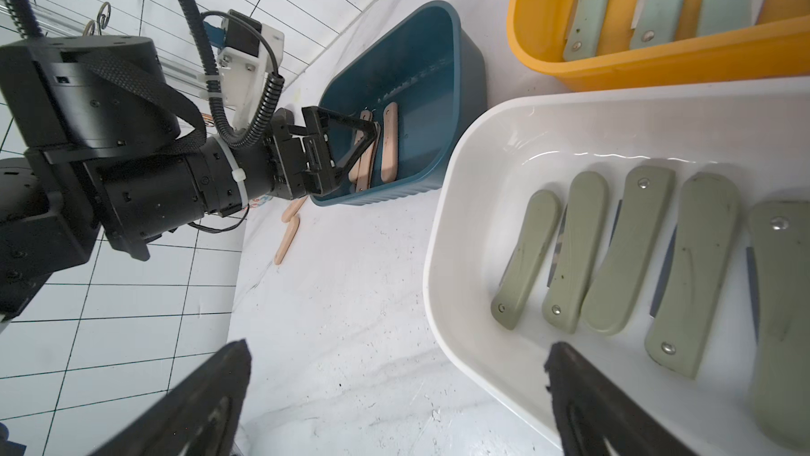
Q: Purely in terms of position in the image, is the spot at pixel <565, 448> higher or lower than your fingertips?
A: Lower.
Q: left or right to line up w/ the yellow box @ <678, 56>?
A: Right.
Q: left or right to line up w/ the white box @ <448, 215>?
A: Right.
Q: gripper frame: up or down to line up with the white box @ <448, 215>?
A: Down.
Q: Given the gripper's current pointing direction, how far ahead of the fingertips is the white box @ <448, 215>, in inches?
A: Approximately 5.2 in.
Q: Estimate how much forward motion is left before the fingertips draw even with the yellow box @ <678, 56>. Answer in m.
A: Approximately 0.090 m.
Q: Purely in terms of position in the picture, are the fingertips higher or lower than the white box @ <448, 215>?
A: Lower.
